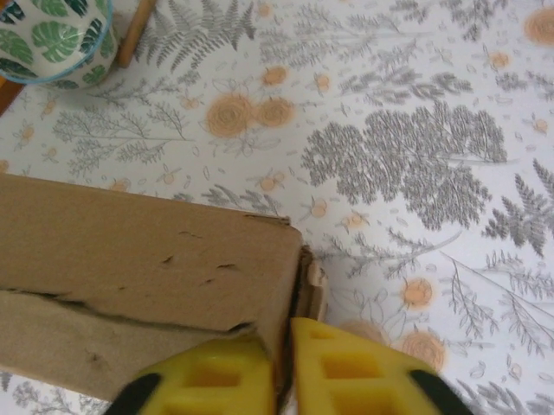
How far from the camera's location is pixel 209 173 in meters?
0.292

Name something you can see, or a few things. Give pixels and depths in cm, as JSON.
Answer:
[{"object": "paper box", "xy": [148, 251], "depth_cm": 9.6}]

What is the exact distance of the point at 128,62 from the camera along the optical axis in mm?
343

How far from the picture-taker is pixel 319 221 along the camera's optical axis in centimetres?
26.3

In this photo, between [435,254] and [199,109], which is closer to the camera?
[435,254]

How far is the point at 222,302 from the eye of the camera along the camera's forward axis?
0.084m

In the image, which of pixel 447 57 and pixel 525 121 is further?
pixel 447 57

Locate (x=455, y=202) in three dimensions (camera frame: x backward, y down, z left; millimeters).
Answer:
(-250, -3, -131)

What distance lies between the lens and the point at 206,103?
0.315 meters

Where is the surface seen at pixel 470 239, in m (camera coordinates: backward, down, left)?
(-0.241, 0.023, -0.137)

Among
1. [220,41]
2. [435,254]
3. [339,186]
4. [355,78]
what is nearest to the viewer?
[435,254]

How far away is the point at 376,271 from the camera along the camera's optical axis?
24.5cm

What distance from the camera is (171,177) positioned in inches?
11.71

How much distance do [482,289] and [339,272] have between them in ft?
0.319

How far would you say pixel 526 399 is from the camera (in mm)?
208

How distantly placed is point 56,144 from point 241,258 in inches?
12.74

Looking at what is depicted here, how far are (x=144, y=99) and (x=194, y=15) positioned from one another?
10.8 cm

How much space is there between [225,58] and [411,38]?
6.79 inches
